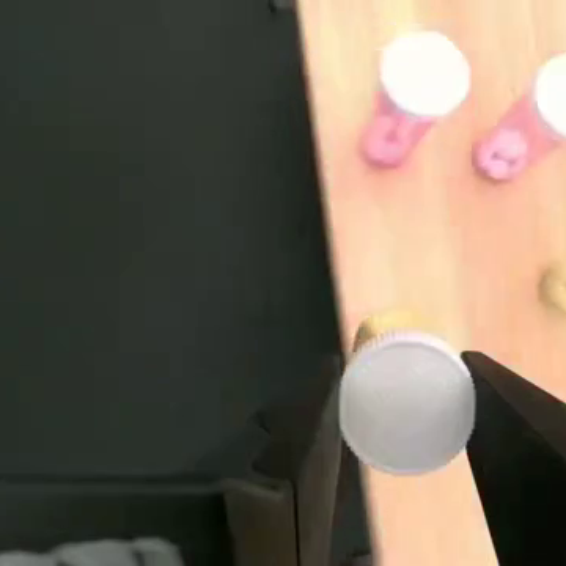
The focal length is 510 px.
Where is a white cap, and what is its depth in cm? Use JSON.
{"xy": [406, 392], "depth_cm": 8.6}
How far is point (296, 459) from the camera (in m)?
0.062
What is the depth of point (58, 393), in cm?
32.4
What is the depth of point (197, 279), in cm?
34.0
